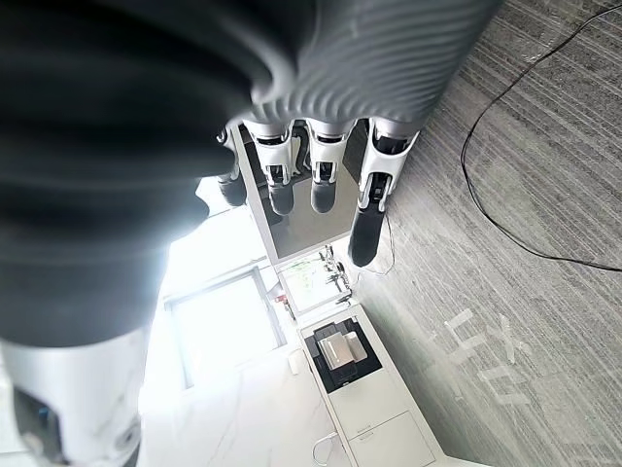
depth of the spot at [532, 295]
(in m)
0.901 metres

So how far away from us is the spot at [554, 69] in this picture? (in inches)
24.6 inches

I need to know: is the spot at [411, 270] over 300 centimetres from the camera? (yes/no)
No

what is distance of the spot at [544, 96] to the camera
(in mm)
667 millimetres

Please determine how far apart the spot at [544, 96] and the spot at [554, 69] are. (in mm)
57 millimetres

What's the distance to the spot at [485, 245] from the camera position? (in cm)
101.2 centimetres

